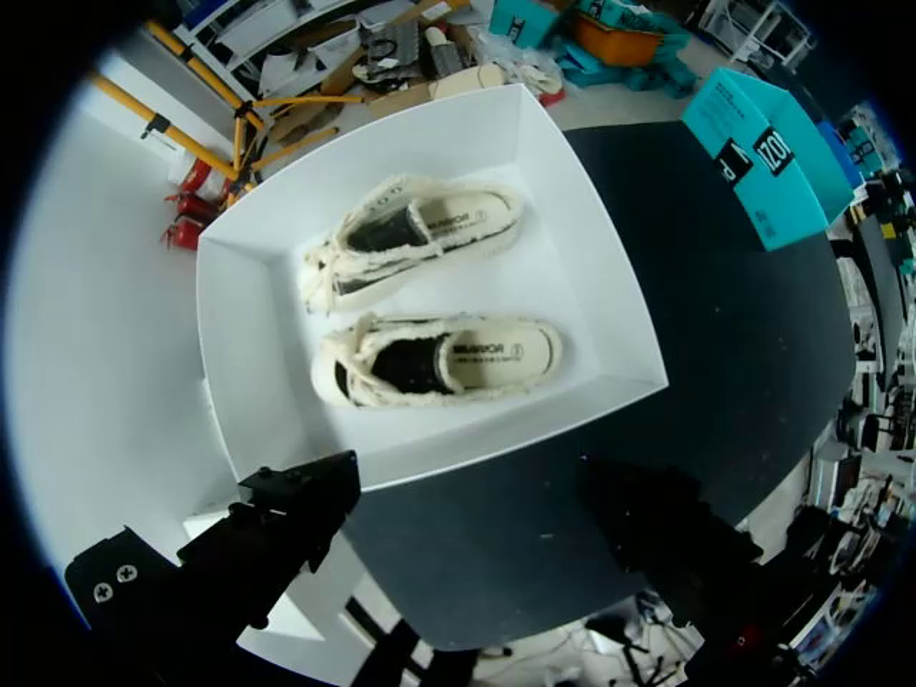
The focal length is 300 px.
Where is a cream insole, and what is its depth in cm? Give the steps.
Position in the image: (488, 358)
Opposite edges: (496, 328), (502, 385)
Size in pixels = √((502 − 496)² + (385 − 328)²) = 57 px
Real size ≈ 5.6 cm
Depth = focal length × real size ÷ size in pixels = 300 × 5.6 ÷ 57 = 29.5 cm
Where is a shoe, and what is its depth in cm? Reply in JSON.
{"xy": [415, 222], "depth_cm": 27.1}
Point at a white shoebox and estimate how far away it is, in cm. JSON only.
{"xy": [564, 275], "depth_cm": 32.3}
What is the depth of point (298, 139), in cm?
119.9
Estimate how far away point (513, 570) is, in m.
0.322
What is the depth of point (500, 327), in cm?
29.1
